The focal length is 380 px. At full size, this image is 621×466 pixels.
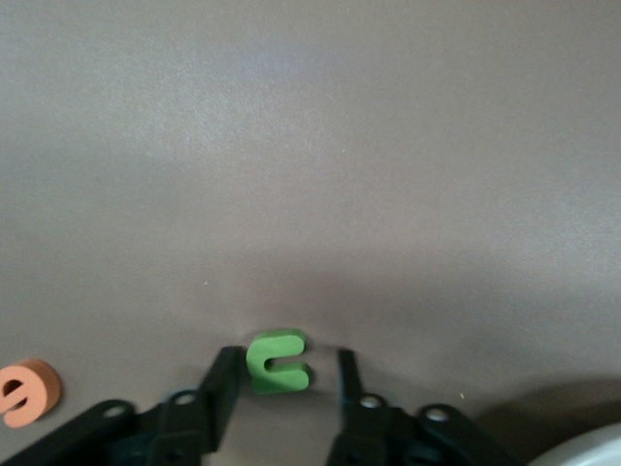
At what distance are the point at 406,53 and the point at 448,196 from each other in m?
0.059

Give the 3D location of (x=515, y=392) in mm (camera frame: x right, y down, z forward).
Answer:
(83, 65, 152)

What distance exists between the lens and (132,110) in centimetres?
15.4

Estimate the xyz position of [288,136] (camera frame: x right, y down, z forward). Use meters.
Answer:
(-0.010, -0.040, 0.152)

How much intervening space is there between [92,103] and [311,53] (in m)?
0.093

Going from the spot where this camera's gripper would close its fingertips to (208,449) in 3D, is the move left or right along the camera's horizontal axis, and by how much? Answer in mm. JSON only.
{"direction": "left", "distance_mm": 21}

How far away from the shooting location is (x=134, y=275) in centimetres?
15.9

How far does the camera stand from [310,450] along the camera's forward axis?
0.522 feet

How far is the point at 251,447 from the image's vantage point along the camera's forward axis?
0.161m

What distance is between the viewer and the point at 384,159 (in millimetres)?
150

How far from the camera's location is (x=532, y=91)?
0.145 metres

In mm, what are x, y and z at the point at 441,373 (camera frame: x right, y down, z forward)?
(53, 57, 154)

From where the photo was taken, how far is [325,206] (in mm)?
152

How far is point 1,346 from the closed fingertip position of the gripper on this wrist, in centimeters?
12.7

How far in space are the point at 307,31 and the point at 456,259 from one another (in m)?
0.109

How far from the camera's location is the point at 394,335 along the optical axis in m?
0.154

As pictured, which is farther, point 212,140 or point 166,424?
point 212,140

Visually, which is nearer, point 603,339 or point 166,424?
point 166,424

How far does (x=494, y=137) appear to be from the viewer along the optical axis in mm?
147

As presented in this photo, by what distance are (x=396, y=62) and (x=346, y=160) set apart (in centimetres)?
4.3

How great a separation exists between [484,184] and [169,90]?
0.133m

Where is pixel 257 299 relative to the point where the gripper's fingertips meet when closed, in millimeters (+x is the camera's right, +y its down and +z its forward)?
(-12, -33, -7)

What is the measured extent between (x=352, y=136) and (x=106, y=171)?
104 mm

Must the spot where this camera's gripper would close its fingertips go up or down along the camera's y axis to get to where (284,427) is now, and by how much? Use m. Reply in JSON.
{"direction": "down", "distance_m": 0.023}

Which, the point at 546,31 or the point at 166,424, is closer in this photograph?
the point at 166,424
